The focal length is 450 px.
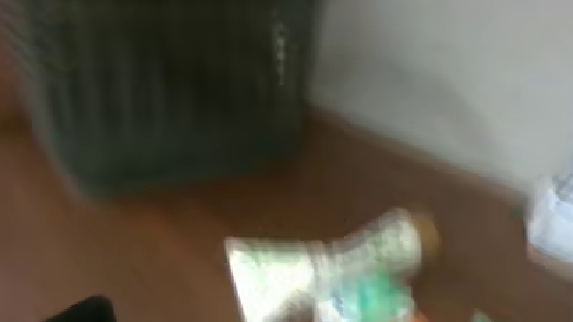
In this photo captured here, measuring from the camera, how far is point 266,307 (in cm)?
38.6

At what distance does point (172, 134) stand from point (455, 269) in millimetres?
378

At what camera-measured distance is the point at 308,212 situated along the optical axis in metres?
0.57

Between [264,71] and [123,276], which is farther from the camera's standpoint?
[264,71]

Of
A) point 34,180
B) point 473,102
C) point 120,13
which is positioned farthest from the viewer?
point 473,102

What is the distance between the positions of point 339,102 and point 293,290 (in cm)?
65.5

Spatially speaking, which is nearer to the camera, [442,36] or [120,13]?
[120,13]

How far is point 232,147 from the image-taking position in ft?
2.14

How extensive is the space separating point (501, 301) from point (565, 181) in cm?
19.5

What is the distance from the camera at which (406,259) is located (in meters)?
0.44

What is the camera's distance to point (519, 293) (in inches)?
17.04

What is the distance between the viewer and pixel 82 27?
1.568 ft

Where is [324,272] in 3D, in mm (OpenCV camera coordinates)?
(35, 99, 402)

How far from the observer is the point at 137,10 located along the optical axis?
495 millimetres

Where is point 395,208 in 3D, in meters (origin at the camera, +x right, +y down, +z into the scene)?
(0.146, 0.063, 0.591)

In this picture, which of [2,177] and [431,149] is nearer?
[2,177]

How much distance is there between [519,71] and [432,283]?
14.74 inches

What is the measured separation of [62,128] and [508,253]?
1.719ft

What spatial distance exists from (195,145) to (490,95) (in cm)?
45.1

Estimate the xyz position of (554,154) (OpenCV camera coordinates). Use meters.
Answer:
(0.384, -0.010, 0.607)

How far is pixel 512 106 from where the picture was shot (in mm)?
650

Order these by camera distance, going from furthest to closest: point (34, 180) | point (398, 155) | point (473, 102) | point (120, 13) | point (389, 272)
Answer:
point (398, 155)
point (473, 102)
point (34, 180)
point (120, 13)
point (389, 272)

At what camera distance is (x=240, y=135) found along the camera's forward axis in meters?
0.65
